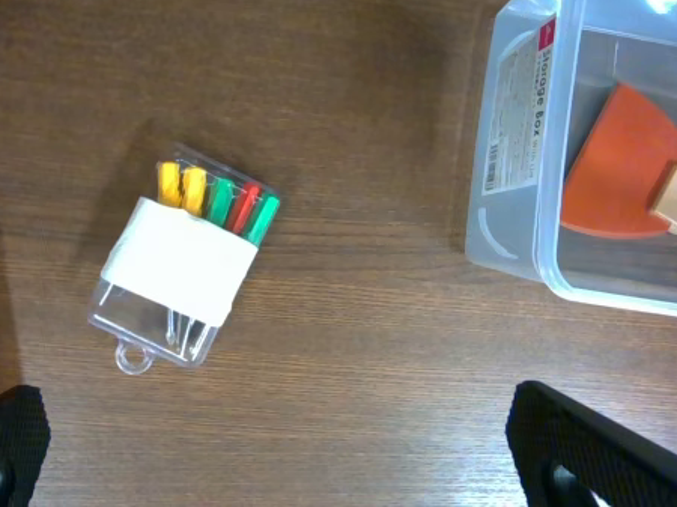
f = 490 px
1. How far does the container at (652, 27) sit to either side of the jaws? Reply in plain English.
Roughly 23.3 centimetres right for the container at (652, 27).
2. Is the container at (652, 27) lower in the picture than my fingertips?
No.
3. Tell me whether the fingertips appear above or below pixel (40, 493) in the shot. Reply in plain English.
In the shot, the fingertips are above pixel (40, 493).
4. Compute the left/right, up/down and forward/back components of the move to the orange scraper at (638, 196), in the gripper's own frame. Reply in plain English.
In the tool frame, the offset from the fingertips to the orange scraper at (638, 196) is 22.7 centimetres right, 4.0 centimetres down and 21.8 centimetres forward.
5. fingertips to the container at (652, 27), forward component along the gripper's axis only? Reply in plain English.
Still 26.0 centimetres.
